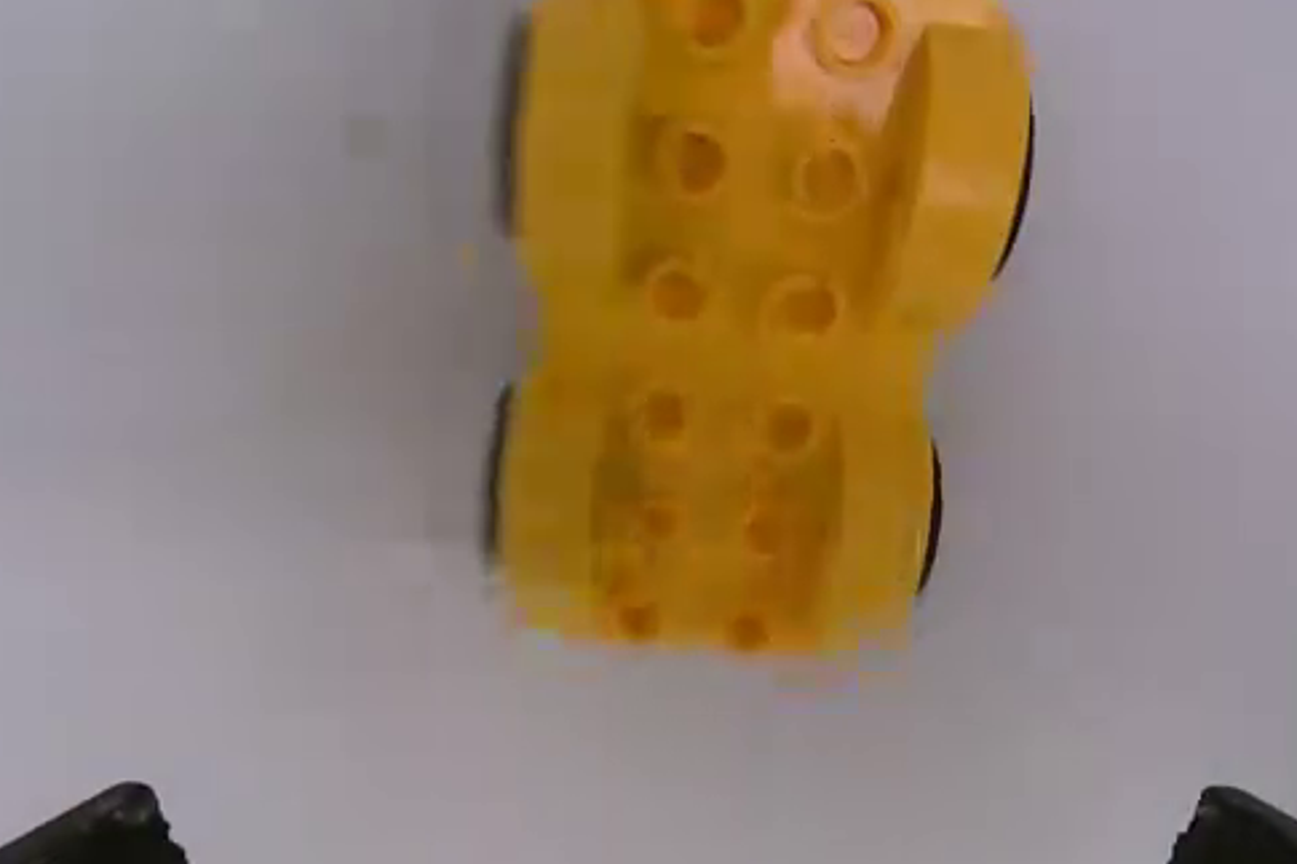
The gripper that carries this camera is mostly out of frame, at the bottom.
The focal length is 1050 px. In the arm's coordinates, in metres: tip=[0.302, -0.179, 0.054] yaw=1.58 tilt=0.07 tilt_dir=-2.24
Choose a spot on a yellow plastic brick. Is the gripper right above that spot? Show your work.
Yellow plastic brick: pixel (771, 137)
Spot straight below the gripper: (694, 546)
Offset right in the picture ≈ 0.010 m
Offset up in the picture ≈ 0.056 m
Picture right, in the arm's axes = (cos(yaw), sin(yaw)) = (cos(1.58), sin(1.58)) = (-0.009, 1.000)
Picture up, in the arm's axes = (-sin(yaw), cos(yaw)) = (-1.000, -0.009)
Move = offset right × picture right + offset up × picture up = 0.010 × (-0.009, 1.000) + 0.056 × (-1.000, -0.009) = (-0.056, 0.009) m
New position = tip + move = (0.302, -0.179) + (-0.056, 0.009) = (0.246, -0.170) m
Distance to move = √((-0.056)² + 0.009²) = 0.057 m
Lined up (within 0.02 m)? 0.057 ≥ 0.02, so no
